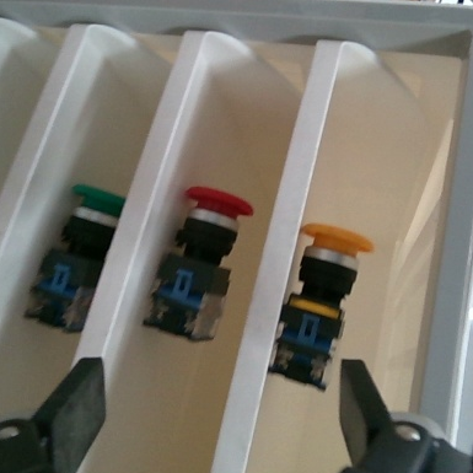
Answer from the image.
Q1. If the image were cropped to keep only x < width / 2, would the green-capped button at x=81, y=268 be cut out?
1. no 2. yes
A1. 1

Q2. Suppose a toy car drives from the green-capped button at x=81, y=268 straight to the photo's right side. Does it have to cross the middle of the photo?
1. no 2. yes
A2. 2

